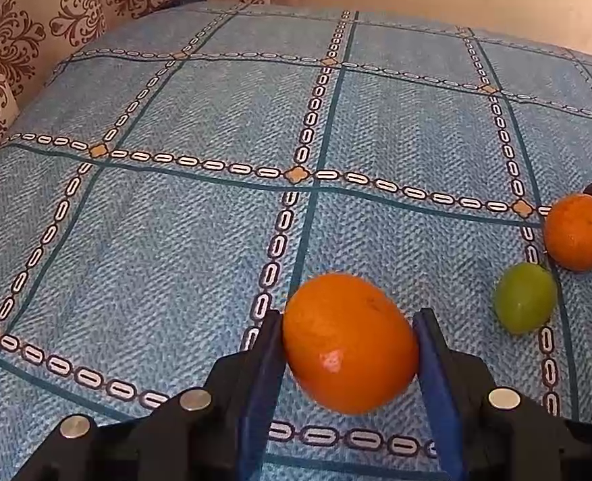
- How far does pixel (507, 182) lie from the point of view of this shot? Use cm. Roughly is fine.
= 22
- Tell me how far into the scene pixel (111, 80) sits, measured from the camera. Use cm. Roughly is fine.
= 29
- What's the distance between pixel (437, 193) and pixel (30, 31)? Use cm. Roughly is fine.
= 41
